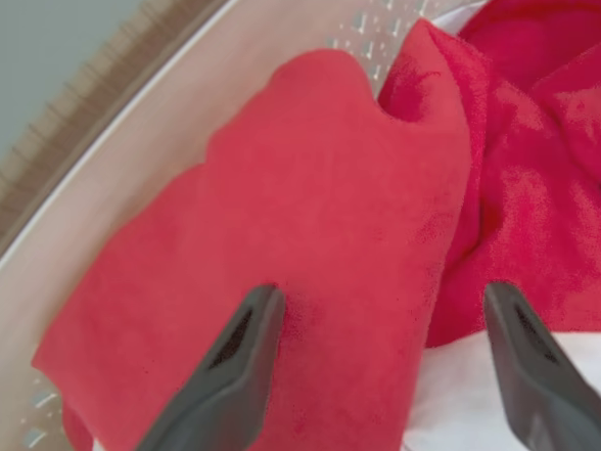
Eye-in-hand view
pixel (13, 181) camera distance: 5.6 in.
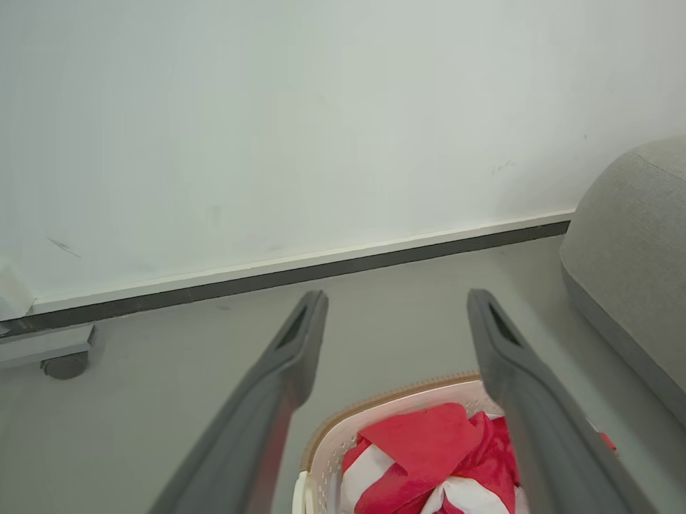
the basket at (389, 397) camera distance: 15.6 in.
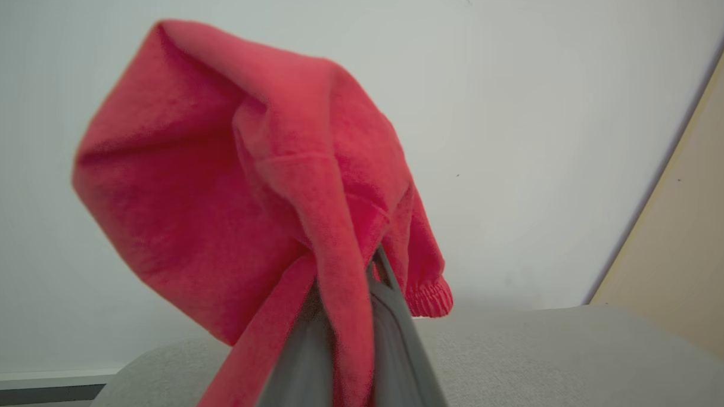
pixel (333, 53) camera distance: 17.2 in.
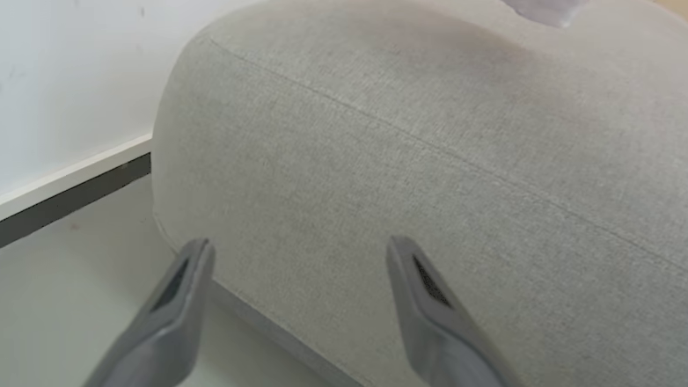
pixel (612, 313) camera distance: 10.4 in.
